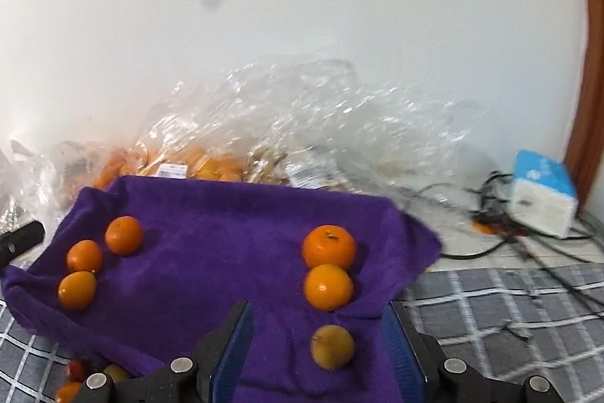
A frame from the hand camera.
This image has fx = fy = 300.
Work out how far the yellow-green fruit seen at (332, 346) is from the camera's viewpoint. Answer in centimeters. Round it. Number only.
17

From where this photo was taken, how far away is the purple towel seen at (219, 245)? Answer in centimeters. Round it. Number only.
27

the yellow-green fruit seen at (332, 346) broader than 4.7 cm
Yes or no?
No.

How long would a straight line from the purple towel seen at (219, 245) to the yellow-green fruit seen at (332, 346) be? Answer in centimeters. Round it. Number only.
16

